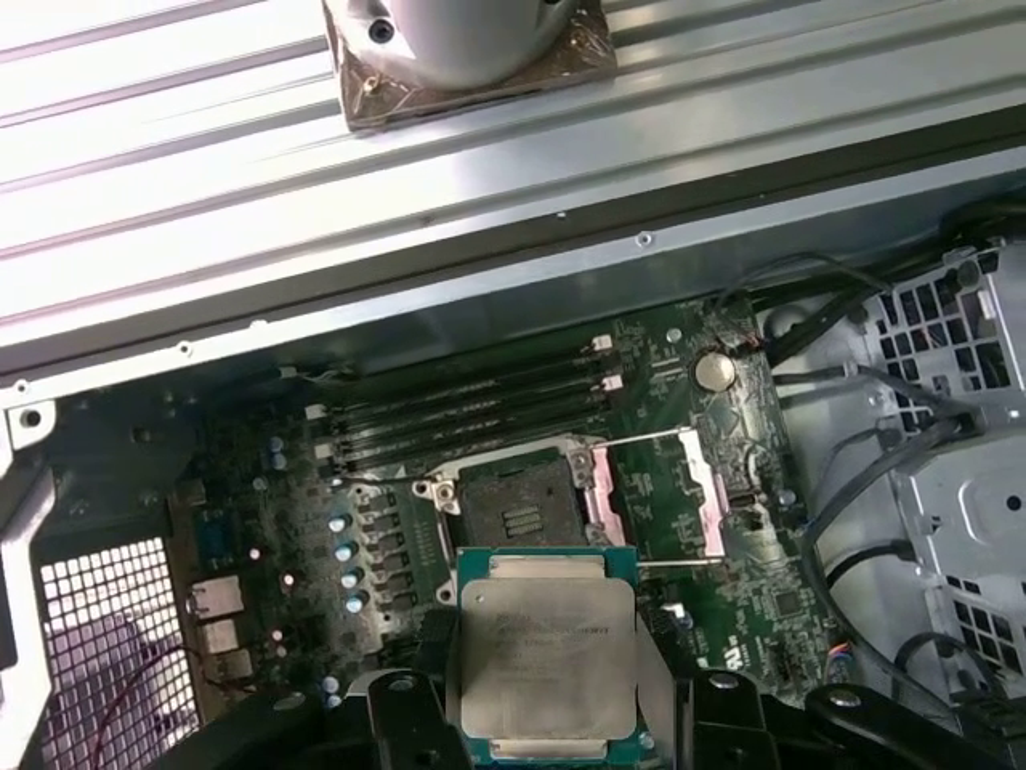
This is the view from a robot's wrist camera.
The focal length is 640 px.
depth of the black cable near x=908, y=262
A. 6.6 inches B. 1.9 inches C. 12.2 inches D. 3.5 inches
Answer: C
